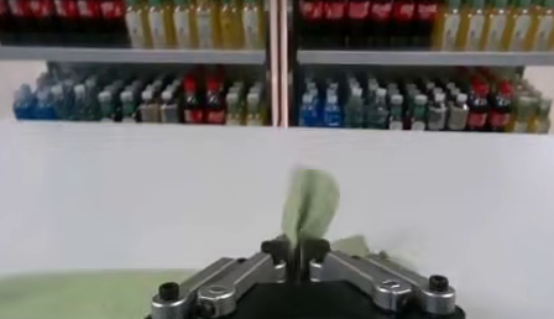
[request] Using depth, how far is the spot at pixel (385, 61) from the spot at pixel (176, 53)? No need to be exact. Tell me briefly.
[reply] About 0.6m, straight-line.
[request] Using depth, how far is the spot at pixel (179, 4) from the spot at pixel (372, 97)? No need to be exact. Tell me briefly.
[reply] About 0.7m, straight-line.
[request] Using depth, how far is the spot at pixel (142, 31) from the spot at pixel (348, 97)? No need to be exact. Tell me briefly.
[reply] About 0.7m, straight-line.
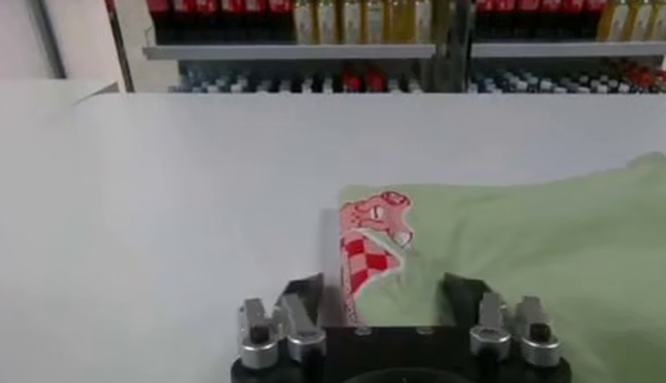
[request] Using depth, how far is the spot at pixel (129, 84) from the spot at pixel (93, 43)? No need to be exact. Tell me briefly.
[reply] About 0.9m, straight-line.
[request] Using depth, how far is the spot at pixel (166, 379) from the spot at pixel (48, 48)? No need to be exact. Tell me briefly.
[reply] About 2.0m, straight-line.
[request] Using depth, how far is the spot at pixel (61, 87) from the spot at pixel (85, 32)? No need to be exact. Tell me briefly.
[reply] About 1.6m, straight-line.
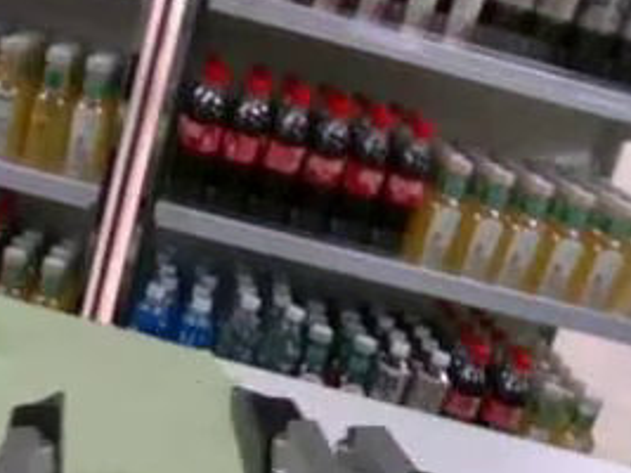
[request] Using depth, how far is the spot at pixel (608, 166) from the spot at pixel (128, 232)? No need to be exact. Tell me briefly.
[reply] About 1.0m, straight-line.
[request] Using depth, how far is the spot at pixel (3, 143) from the spot at pixel (147, 41)? No need to be exact. Tell me briefly.
[reply] About 0.3m, straight-line.
[request] Using depth, how far is the spot at pixel (268, 204) from the spot at pixel (27, 107)? No need to be exact. Tell me briefly.
[reply] About 0.4m, straight-line.
